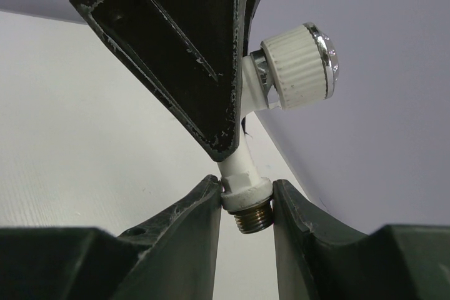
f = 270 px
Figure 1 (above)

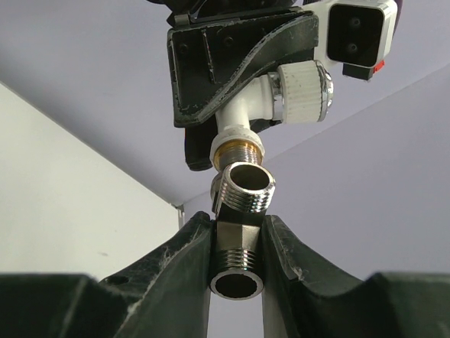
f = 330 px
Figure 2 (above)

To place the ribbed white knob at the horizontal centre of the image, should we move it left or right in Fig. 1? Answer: Left
